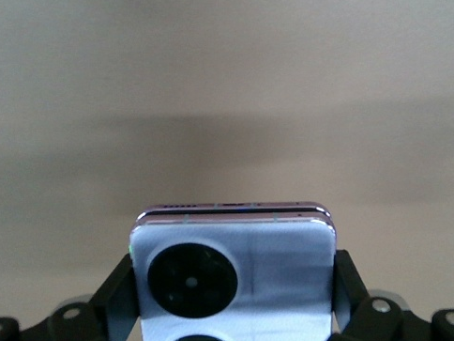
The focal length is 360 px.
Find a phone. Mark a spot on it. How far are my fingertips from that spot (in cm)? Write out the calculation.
Where the fingertips would meet: pixel (237, 261), depth: about 16.4 cm
Phone: pixel (234, 275), depth: about 12.5 cm
Forward = object depth - fingertip depth = 12.5 - 16.4 = -3.9 cm
Right of the fingertips: about 0.2 cm
Down from the fingertips: about -0.9 cm
Distance = sqrt(forward^2 + right^2 + down^2) = sqrt((-3.9)^2 + 0.2^2 + (-0.9)^2) = 4.0 cm
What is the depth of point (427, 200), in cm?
29.6
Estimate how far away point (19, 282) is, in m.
0.344
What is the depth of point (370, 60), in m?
0.246
